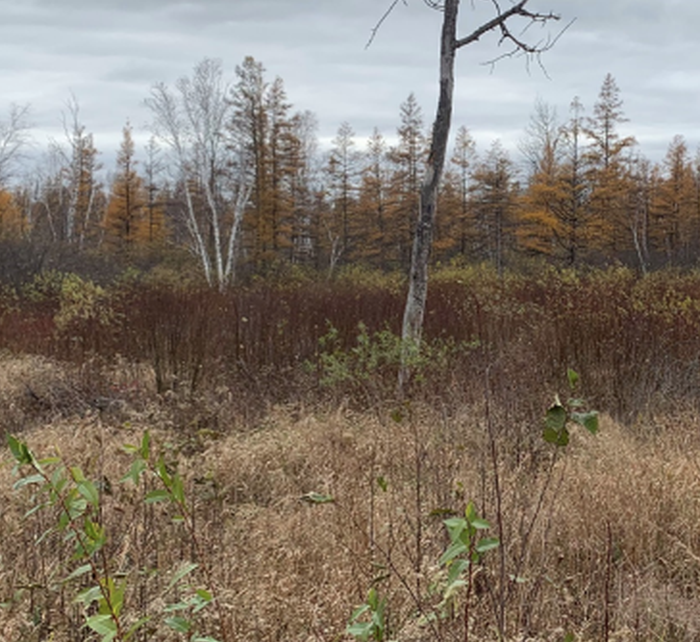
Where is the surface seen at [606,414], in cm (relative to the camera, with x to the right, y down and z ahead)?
(241, 87, 717)

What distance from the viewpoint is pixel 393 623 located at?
8.82 feet

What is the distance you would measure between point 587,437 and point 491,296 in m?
6.39

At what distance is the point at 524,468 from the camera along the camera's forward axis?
5252 mm

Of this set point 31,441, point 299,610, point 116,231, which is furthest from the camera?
point 116,231

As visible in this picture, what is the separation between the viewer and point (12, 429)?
7.19m

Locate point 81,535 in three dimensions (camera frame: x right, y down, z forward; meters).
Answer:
(-0.60, 0.48, 1.82)

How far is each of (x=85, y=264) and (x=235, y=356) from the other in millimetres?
15264

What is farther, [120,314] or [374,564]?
[120,314]

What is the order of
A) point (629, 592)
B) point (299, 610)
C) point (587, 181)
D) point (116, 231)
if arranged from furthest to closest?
1. point (116, 231)
2. point (587, 181)
3. point (629, 592)
4. point (299, 610)

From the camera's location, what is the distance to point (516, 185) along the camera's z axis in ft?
139

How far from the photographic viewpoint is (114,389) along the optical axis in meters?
8.46

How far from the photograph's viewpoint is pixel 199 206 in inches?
1779

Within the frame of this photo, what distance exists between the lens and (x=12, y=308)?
45.4 ft

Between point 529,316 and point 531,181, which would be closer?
point 529,316

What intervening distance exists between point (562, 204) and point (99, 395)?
2822cm

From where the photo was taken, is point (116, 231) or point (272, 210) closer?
point (272, 210)

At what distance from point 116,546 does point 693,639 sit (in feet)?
8.57

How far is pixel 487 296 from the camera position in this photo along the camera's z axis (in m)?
12.6

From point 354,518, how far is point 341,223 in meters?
43.8

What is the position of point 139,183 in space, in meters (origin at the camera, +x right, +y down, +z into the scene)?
(-15.10, -9.96, 57.88)

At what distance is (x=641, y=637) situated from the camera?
3.15 m

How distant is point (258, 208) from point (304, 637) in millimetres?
34556
